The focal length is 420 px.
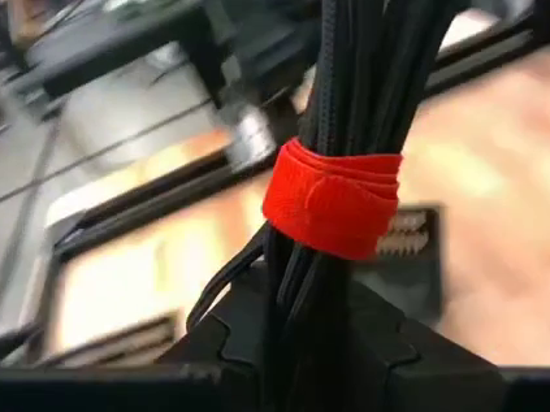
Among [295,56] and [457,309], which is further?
[295,56]

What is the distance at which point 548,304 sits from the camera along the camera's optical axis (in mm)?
331

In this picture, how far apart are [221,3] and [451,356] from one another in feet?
1.574

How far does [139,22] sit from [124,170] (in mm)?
315

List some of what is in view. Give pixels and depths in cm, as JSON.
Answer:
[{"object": "red strap", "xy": [337, 199], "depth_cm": 7.9}]

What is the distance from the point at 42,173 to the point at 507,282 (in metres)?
3.150

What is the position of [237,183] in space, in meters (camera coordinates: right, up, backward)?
(-0.052, 0.030, -0.575)

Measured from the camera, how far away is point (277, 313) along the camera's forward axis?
8.4cm

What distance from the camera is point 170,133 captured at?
8.880ft

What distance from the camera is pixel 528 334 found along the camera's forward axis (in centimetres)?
32.0

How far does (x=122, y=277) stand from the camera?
0.518m

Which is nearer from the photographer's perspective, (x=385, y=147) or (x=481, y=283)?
(x=385, y=147)

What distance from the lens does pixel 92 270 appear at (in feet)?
1.789

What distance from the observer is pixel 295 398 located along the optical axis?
0.283ft

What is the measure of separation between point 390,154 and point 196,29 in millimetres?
809

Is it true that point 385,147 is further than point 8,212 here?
No

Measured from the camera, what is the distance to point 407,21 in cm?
7.4

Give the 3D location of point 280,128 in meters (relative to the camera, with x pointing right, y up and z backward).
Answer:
(0.006, 0.101, -0.549)
